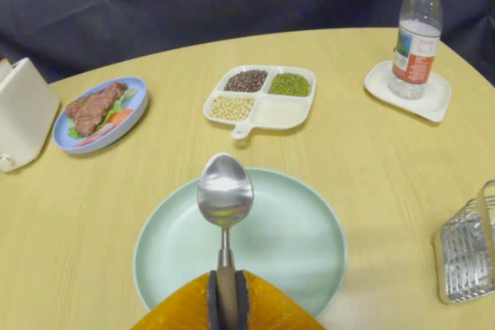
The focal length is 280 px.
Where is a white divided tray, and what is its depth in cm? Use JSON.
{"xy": [278, 112], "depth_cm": 37.6}
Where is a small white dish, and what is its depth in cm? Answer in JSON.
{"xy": [430, 106], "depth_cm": 33.5}
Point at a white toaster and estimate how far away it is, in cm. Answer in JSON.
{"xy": [7, 120], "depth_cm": 34.7}
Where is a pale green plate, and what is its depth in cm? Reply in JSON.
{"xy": [289, 247], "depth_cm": 24.0}
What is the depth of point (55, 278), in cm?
24.5
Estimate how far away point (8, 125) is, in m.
0.351
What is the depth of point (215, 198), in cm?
16.1
